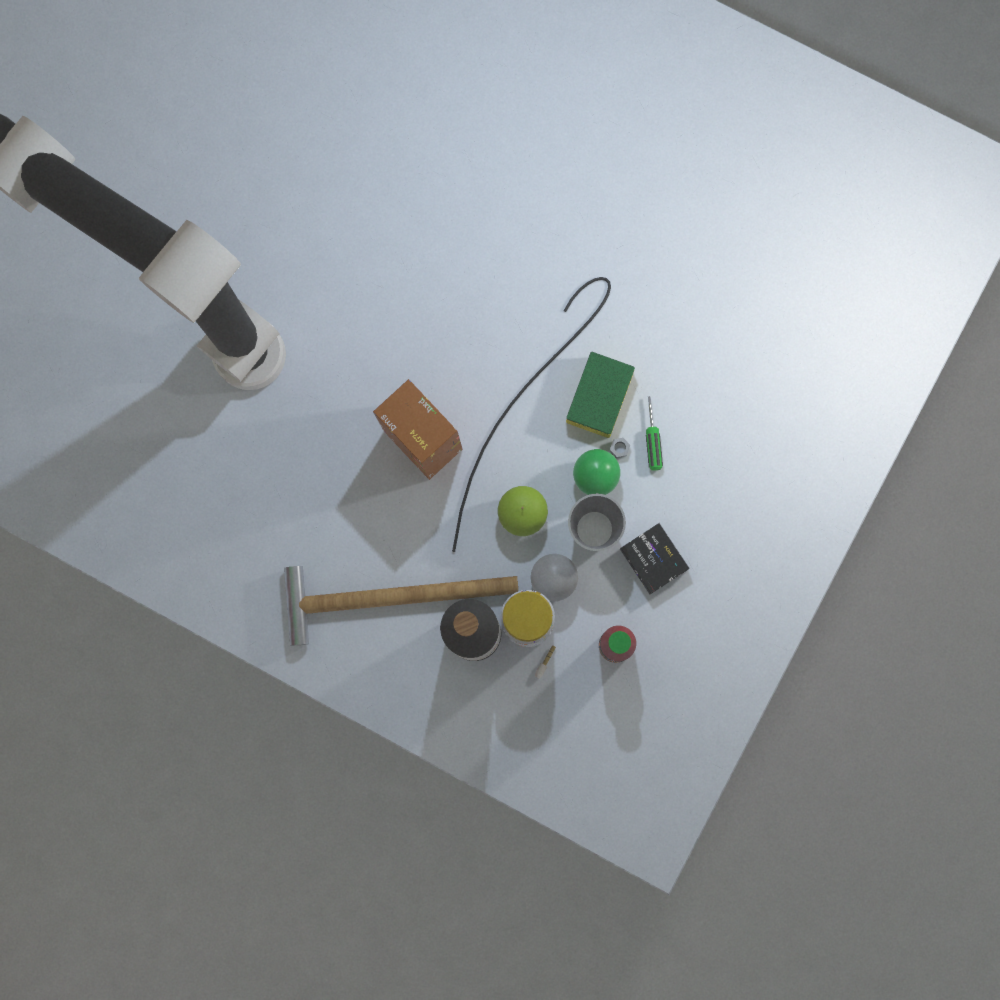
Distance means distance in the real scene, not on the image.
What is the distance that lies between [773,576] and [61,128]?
48.28 inches

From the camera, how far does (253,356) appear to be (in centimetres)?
230.5

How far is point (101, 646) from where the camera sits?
10.557 feet

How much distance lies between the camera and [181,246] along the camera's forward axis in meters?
1.862

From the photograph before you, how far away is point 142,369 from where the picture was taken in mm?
2428

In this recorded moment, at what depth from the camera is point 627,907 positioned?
123.51 inches

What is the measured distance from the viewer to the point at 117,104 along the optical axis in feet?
8.131

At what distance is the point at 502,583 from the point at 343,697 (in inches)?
10.85

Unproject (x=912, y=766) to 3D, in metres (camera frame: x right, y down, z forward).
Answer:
(0.775, 0.501, 3.158)

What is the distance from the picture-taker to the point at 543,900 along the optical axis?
314.2 centimetres

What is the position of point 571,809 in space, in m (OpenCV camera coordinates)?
(0.099, 0.431, 2.339)

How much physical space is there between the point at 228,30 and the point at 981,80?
5.224ft

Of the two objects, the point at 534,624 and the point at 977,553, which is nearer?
the point at 534,624

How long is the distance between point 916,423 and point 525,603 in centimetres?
128.8

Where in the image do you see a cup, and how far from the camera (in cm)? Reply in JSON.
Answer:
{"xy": [596, 522], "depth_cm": 238.3}

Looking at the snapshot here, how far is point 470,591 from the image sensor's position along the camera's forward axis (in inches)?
92.68

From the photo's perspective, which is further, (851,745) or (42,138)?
(851,745)

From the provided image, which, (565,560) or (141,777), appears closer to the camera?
(565,560)

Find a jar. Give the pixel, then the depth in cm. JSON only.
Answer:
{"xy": [527, 618], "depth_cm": 224.1}
